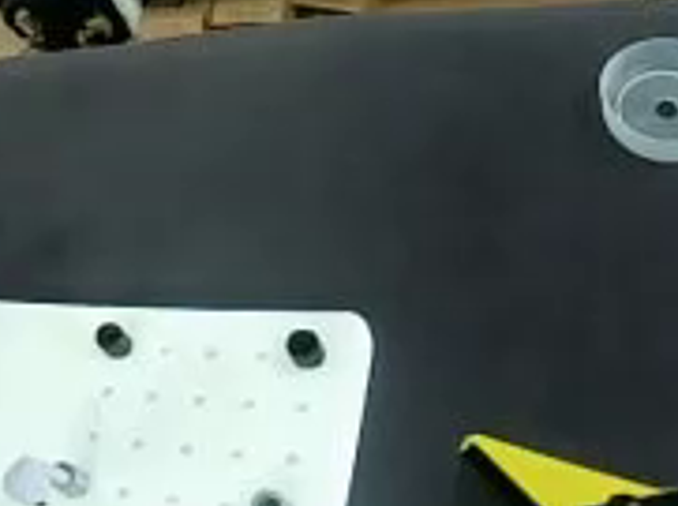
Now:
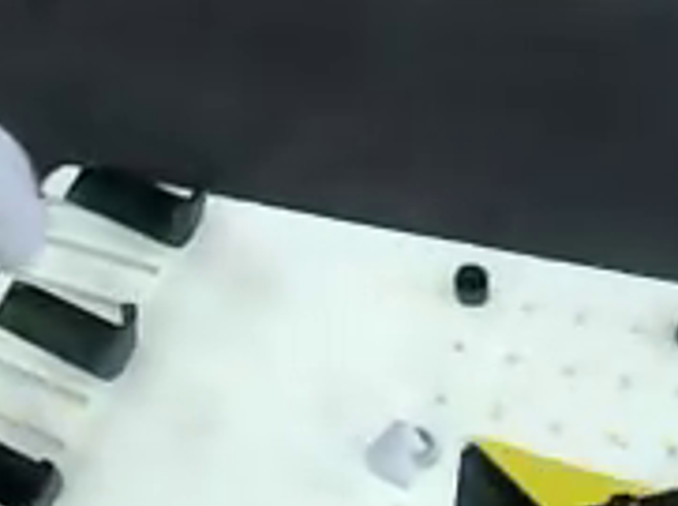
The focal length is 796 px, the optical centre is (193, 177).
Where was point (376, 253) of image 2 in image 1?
[49, 323]
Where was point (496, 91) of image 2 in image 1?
[164, 169]
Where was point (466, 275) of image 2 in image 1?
[105, 332]
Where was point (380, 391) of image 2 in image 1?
[49, 438]
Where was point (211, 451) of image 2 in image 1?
out of view
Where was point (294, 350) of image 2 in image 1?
out of view
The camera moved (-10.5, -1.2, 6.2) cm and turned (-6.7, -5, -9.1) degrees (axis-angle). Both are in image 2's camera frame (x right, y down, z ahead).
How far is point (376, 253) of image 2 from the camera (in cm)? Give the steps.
In image 1: (49, 323)
Lens distortion: small
With the camera's turn undone = (49, 323) rotated by (6.7, 5, 9.1) degrees = (108, 209)
Shift in x = 108 - 376 = -268 px
Pixels from centre = 108 - 193 = -85 px
Depth = (focal length * move right - pixels from centre * move ahead) / shift = (796 * (-10.5) - (-85) * 6.2) / (-268) = (-8358 - (-527)) / (-268) = -7831 / (-268) = 29.2 cm
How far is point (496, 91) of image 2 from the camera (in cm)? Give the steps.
In image 1: (164, 169)
Lens distortion: too large to triangulate
Depth by eye ~ 31.9 cm
